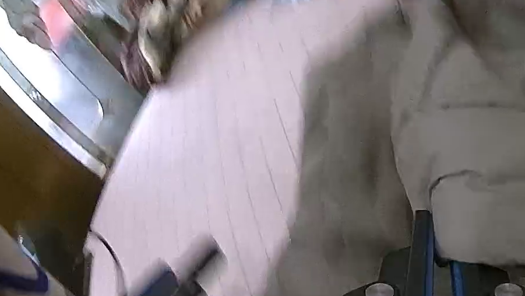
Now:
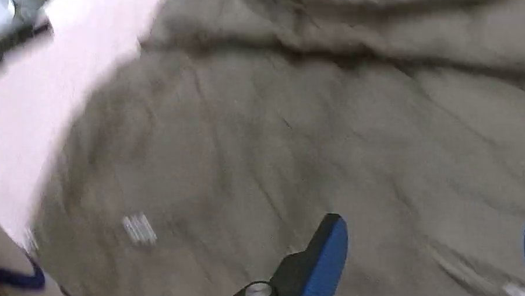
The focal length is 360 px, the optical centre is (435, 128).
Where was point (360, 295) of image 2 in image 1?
out of view
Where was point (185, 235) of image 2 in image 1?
out of view
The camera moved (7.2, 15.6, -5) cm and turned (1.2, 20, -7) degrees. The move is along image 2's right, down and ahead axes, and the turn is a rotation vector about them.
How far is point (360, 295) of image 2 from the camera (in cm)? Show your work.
Match in image 1: out of view, so can't triangulate
Depth ≈ 15.9 cm
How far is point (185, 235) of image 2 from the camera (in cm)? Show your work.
Match in image 1: out of view, so can't triangulate
Depth ≈ 16.0 cm
